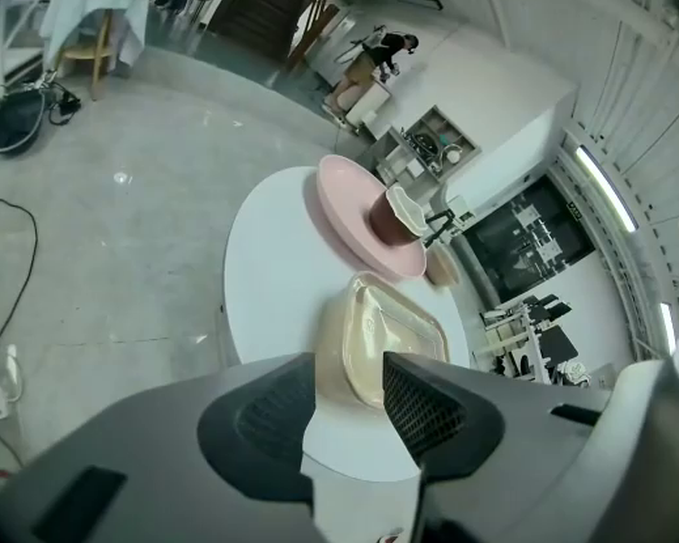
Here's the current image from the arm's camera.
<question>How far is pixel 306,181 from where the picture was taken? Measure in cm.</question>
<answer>27.6 cm</answer>
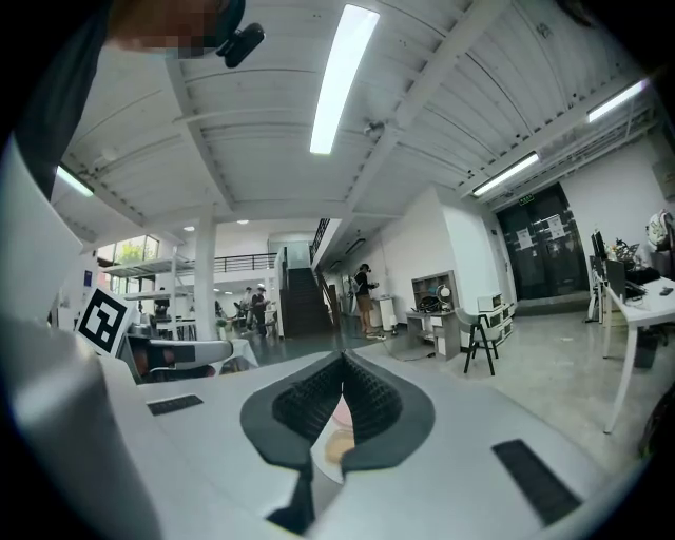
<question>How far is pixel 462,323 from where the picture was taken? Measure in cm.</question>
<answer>167.9 cm</answer>
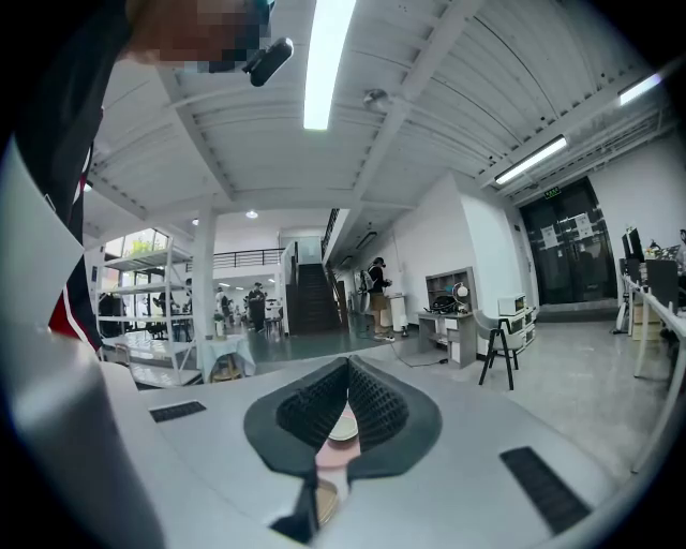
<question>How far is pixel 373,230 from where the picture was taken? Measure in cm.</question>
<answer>474.0 cm</answer>
